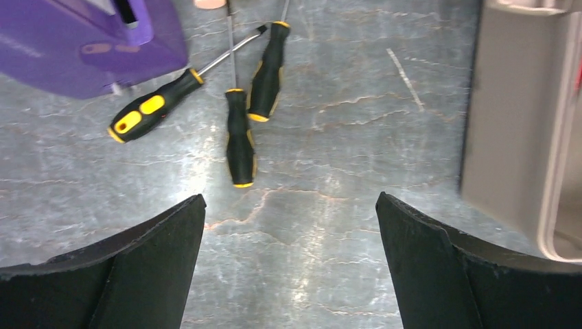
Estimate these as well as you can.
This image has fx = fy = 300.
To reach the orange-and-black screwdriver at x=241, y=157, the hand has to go left.
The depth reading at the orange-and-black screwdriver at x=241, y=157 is 25.0 cm.
